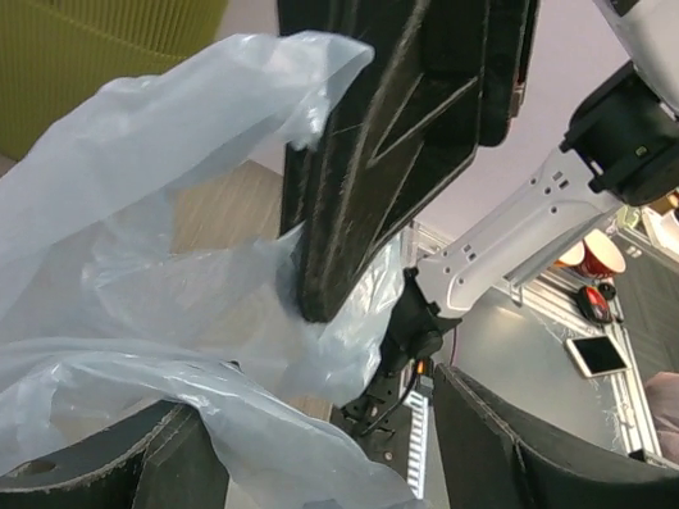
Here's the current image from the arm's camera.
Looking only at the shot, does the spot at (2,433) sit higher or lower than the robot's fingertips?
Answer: The spot at (2,433) is lower in the shot.
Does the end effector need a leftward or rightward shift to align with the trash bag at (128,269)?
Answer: Left, that's it.
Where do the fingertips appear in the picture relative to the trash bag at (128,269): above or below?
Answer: The fingertips appear below the trash bag at (128,269) in the picture.
